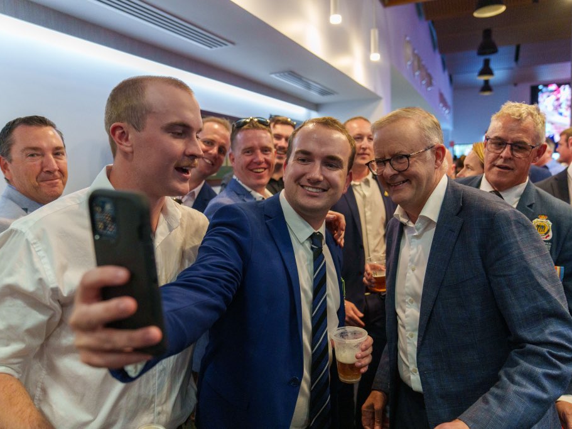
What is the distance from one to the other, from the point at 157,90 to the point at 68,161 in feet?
7.83

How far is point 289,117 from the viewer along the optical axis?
276 inches

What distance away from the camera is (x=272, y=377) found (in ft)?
4.40

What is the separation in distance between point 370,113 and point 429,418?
6.56m

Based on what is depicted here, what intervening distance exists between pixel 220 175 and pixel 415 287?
4.13 m

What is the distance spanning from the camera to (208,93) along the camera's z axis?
4.89 meters

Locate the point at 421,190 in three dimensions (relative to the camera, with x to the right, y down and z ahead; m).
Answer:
(0.52, -0.09, 1.47)

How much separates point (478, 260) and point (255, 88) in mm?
4869

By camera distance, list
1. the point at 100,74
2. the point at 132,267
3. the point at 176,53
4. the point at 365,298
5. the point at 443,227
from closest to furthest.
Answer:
1. the point at 132,267
2. the point at 443,227
3. the point at 365,298
4. the point at 100,74
5. the point at 176,53

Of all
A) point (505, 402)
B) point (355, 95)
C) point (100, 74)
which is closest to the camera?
point (505, 402)

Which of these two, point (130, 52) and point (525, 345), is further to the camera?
point (130, 52)

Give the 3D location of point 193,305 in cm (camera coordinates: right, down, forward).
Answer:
(-24, 24, 101)

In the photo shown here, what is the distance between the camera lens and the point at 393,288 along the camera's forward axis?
1.62 metres

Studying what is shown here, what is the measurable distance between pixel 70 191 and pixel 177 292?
2689 mm

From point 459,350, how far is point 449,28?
11.1 m

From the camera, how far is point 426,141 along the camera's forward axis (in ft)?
4.81

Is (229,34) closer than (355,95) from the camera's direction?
Yes

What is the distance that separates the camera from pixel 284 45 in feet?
13.2

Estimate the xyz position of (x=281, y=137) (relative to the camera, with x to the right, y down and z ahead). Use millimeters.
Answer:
(-39, -729, 3634)

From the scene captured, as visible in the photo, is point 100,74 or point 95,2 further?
point 100,74

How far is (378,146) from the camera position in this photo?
1.52 metres

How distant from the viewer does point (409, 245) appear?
1.56 meters

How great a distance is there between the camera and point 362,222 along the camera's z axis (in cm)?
296
